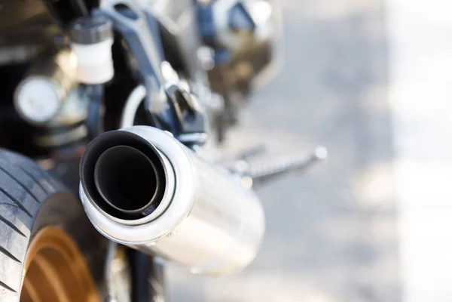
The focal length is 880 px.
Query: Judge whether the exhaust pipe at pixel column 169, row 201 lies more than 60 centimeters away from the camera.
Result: Yes
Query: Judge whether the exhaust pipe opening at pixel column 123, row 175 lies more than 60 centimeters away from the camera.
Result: Yes
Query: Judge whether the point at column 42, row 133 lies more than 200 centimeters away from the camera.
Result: No
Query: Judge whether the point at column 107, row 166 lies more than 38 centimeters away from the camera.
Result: Yes
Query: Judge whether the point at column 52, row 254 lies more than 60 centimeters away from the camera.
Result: Yes
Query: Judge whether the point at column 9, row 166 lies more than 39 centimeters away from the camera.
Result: Yes
